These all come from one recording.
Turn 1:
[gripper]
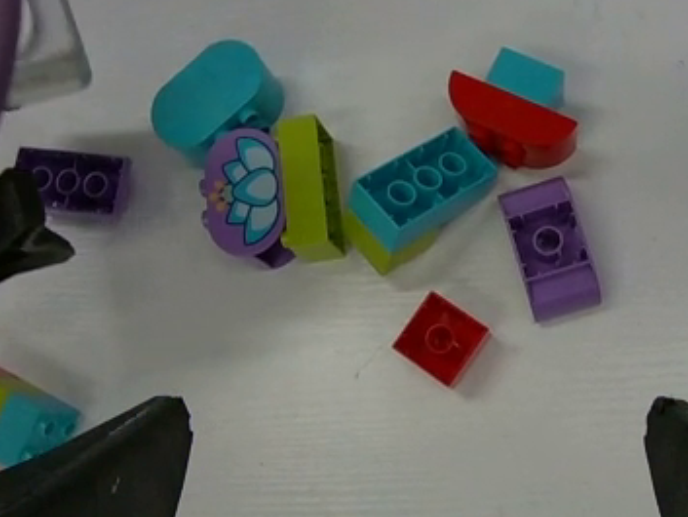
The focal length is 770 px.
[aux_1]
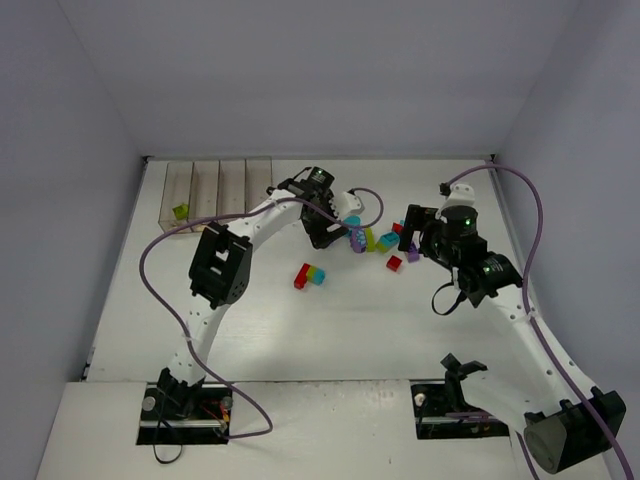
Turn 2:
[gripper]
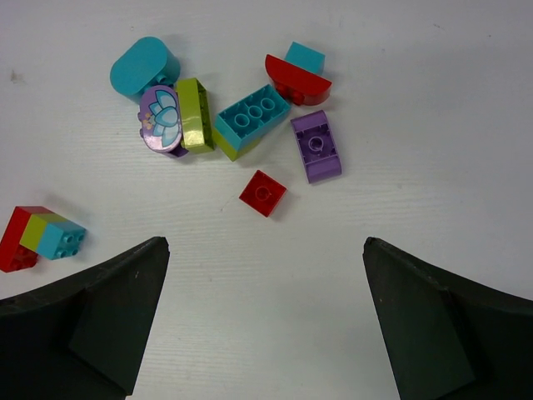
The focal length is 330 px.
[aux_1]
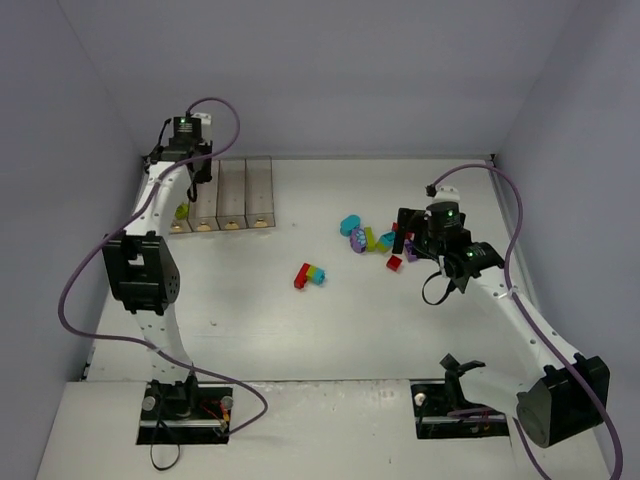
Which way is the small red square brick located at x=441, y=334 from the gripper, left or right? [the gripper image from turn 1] For the small red square brick located at x=441, y=334, it's right.
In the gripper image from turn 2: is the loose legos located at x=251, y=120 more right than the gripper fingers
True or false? false
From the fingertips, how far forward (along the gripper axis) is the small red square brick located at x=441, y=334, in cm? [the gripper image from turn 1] The small red square brick located at x=441, y=334: 13.5 centimeters.
